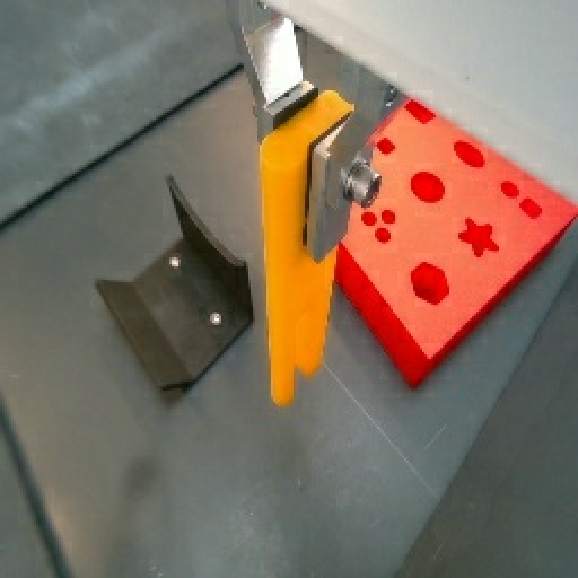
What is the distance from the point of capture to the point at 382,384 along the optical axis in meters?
0.337

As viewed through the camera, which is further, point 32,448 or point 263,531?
point 32,448

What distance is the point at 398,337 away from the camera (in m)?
0.321

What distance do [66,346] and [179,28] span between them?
377mm

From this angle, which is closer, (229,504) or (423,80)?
(423,80)

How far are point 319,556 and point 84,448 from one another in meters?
0.218

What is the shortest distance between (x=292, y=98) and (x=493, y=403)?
309 mm

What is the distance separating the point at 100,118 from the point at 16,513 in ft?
1.200

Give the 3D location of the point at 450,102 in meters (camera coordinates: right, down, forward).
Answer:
(0.031, -0.026, 0.065)

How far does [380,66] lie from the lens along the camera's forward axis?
73mm

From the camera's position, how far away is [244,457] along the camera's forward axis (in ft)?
1.021

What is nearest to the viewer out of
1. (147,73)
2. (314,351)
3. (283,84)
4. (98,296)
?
(283,84)

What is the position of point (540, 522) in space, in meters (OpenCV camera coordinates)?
(0.171, 0.115, 0.233)

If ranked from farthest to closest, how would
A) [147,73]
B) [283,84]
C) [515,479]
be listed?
[147,73]
[515,479]
[283,84]

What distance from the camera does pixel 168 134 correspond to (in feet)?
1.647

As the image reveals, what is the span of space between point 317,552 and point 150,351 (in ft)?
0.634

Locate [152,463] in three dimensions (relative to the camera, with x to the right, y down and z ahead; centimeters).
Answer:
(-11.5, 11.4, 31.0)

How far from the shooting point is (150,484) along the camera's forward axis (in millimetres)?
303

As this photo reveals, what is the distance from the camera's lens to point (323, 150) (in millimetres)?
111

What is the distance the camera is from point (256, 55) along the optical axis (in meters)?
0.112

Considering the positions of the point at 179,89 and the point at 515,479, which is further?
the point at 179,89

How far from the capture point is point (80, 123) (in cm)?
46.3

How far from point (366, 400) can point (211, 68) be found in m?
0.437
